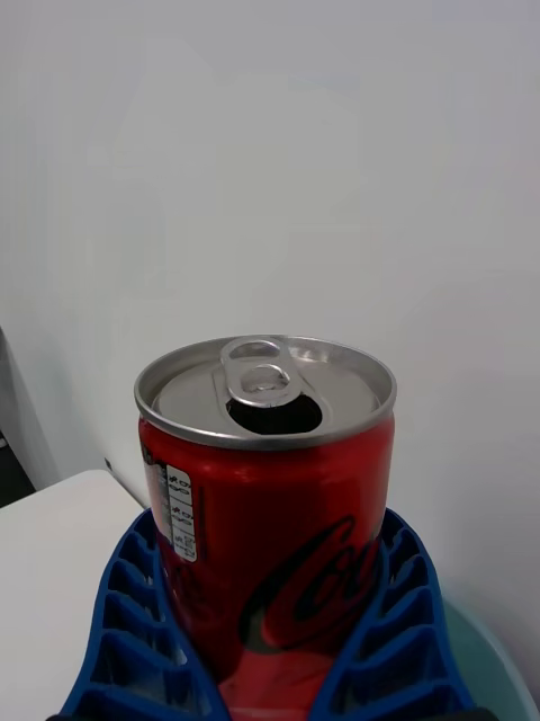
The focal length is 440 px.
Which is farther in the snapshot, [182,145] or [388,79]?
[182,145]

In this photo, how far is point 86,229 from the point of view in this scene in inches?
19.34

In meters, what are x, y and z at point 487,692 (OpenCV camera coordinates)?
(0.101, 0.150, 0.199)

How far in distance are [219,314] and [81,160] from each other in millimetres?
259

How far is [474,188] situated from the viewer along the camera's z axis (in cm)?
16.9

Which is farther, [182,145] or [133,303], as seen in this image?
[133,303]

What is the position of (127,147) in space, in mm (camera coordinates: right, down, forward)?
(-115, -180, 365)

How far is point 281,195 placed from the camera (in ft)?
0.81

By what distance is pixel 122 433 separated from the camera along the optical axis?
622mm

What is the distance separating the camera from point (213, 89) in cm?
26.5

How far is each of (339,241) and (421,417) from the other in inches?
3.82

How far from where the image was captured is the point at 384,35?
17.8 centimetres

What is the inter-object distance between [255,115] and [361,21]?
7.7 centimetres

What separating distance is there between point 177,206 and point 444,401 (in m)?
0.24

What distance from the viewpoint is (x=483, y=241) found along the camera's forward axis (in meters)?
0.17

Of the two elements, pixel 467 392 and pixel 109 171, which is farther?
pixel 109 171

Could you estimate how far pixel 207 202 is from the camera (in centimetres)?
30.2
